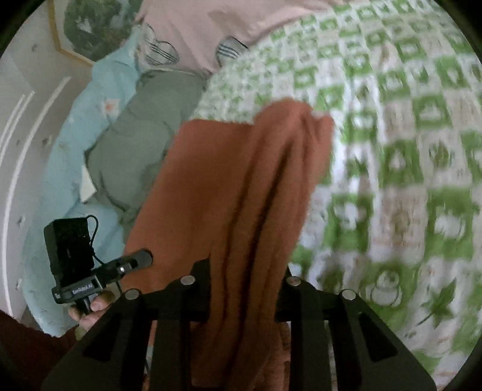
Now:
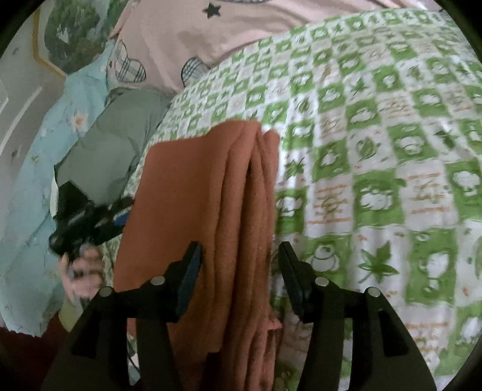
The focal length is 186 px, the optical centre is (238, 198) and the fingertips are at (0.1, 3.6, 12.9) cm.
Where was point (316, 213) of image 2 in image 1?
[383, 230]
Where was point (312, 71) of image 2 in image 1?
[368, 53]
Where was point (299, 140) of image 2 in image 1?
[360, 134]
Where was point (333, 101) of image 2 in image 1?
[397, 91]
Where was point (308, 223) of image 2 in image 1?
[373, 242]
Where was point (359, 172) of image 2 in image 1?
[434, 185]
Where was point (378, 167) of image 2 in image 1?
[454, 182]
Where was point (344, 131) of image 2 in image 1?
[412, 130]
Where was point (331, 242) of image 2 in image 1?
[398, 271]
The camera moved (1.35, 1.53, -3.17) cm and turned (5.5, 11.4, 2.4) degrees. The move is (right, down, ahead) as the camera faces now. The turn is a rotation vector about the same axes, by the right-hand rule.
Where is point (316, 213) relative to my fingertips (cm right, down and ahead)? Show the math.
Match in image 1: (383, 230)
Lens distortion: too large to triangulate
Depth ≈ 13.9 cm
Right of the camera ≈ 6.2 cm
Down from the camera ≈ 1.2 cm
From the fingertips = (right, down, depth) - fingertips = (6.2, 1.2, 13.9) - (0.1, 3.6, 12.9) = (6.1, -2.4, 1.0) cm
Between the fingers? no
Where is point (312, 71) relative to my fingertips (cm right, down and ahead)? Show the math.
Match in image 1: (368, 53)
Lens distortion: too large to triangulate
Depth ≈ 20.9 cm
Right of the camera ≈ 10.9 cm
Down from the camera ≈ -18.7 cm
From the fingertips = (right, down, depth) - fingertips = (10.9, -18.7, 20.9) - (0.1, 3.6, 12.9) = (10.8, -22.3, 8.0) cm
Between the fingers? no
